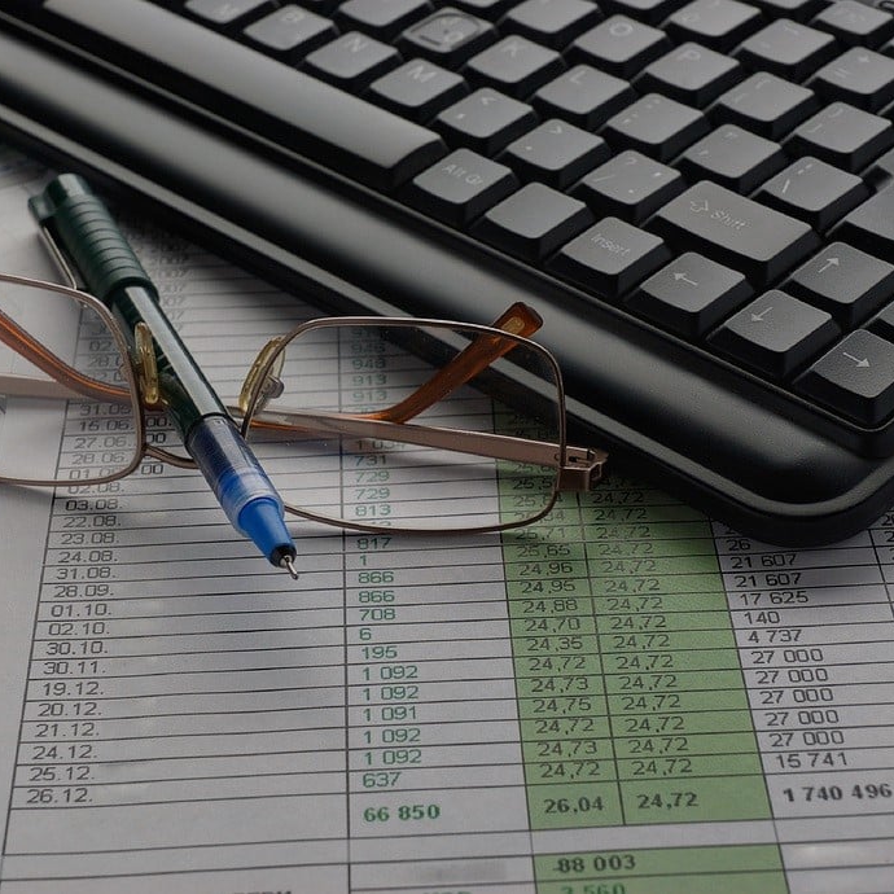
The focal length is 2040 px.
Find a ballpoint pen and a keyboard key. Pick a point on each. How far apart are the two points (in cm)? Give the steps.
Ballpoint pen: at (172, 356), depth ≈ 36.4 cm
Keyboard key: at (736, 231), depth ≈ 35.0 cm
Offset across the image ≈ 10.0 cm
Depth offset = 36.4 − 35.0 = 1.4 cm
Straight-line distance = √(offset across the image² + depth offset²) = √(10.0² + 1.4²) = 10.1 cm
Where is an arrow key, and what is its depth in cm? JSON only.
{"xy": [864, 377], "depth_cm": 32.7}
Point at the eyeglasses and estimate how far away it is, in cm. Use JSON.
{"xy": [293, 403], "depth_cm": 37.5}
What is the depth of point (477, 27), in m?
0.399
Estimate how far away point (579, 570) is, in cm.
34.3
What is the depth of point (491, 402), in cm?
36.8
